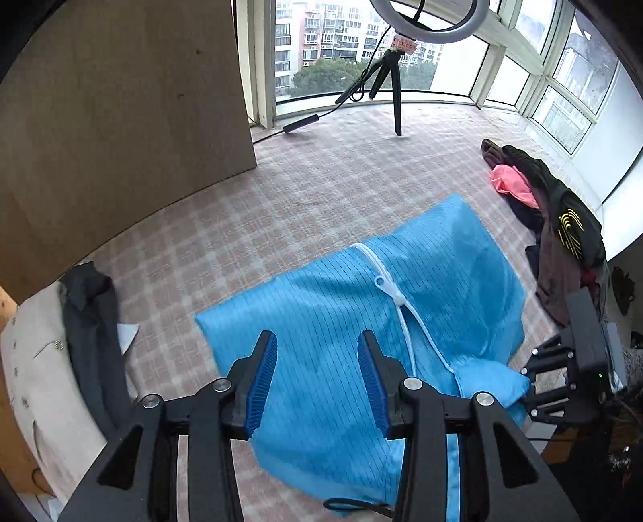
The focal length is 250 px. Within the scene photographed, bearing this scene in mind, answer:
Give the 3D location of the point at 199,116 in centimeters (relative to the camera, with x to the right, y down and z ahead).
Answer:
(-15.7, -20.2, 25.4)

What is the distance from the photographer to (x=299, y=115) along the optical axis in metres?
0.436

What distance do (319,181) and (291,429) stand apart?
30.7 centimetres

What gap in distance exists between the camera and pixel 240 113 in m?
0.281

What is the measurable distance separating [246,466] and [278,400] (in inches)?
3.99

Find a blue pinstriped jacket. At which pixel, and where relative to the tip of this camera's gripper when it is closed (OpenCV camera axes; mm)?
(362, 297), offset (36, -11, 68)

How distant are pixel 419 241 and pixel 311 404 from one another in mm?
171

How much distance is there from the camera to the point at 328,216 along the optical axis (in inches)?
12.19

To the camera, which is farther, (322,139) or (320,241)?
(322,139)

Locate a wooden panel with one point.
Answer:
[121,100]

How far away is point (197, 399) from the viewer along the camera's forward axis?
0.066 metres

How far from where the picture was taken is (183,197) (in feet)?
1.045

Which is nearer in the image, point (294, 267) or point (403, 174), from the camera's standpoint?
point (294, 267)

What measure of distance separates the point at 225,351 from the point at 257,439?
0.073 metres

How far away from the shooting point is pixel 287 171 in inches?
13.63

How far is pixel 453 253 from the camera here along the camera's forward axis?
21.3cm

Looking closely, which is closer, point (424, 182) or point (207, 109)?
point (207, 109)

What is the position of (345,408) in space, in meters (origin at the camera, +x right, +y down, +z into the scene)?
(0.020, 0.104, 0.163)

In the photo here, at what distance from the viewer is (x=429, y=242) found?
218mm

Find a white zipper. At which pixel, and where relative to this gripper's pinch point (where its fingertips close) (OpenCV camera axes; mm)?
(396, 297), offset (65, -11, 68)

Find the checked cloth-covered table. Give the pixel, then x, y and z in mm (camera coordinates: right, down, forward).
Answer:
(241,209), at (-101, -78, 307)

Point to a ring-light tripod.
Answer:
(396, 84)
